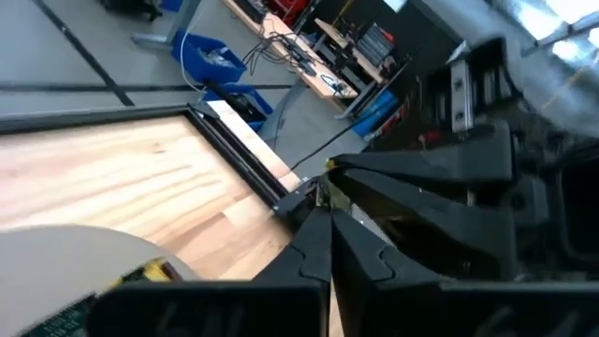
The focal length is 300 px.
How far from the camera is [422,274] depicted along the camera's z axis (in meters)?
0.06

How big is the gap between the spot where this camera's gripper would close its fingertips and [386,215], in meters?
0.04

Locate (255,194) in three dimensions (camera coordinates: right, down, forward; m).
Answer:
(-0.103, 0.051, 0.678)

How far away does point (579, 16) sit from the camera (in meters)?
3.59

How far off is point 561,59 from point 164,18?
4.73 metres

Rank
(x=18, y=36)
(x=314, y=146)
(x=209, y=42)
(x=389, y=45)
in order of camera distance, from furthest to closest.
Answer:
(x=389, y=45) > (x=314, y=146) > (x=209, y=42) > (x=18, y=36)

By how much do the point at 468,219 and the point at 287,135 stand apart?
9.859 ft

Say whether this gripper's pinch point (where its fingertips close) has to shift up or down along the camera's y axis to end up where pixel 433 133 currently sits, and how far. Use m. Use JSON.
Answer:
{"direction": "up", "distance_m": 0.043}

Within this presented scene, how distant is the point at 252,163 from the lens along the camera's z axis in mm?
726

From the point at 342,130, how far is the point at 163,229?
3.96m

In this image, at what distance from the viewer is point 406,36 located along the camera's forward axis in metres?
4.23

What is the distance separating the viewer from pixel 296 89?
7.479 feet

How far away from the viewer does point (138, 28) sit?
2.65 meters

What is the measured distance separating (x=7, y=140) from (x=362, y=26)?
4.66m

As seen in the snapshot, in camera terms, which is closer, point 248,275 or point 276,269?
point 276,269

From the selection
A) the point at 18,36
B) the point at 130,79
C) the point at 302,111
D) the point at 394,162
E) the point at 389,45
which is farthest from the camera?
the point at 389,45

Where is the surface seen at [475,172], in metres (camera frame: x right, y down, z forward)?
(0.078, 0.001, 0.135)

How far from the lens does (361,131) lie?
4515 millimetres

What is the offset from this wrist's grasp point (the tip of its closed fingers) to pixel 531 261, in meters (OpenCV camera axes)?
(0.096, 0.023, 0.029)

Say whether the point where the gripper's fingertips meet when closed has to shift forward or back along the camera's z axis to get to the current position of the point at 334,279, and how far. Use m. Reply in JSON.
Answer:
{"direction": "back", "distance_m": 0.019}

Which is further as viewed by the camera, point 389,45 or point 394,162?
point 389,45

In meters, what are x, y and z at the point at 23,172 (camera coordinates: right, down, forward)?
(-0.371, 0.002, 0.400)

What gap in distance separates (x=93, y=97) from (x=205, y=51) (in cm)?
132.5

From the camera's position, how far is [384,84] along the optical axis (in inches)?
171.76

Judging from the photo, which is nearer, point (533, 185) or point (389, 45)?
point (533, 185)

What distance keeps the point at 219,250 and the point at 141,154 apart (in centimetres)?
22.6

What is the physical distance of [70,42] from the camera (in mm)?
1971
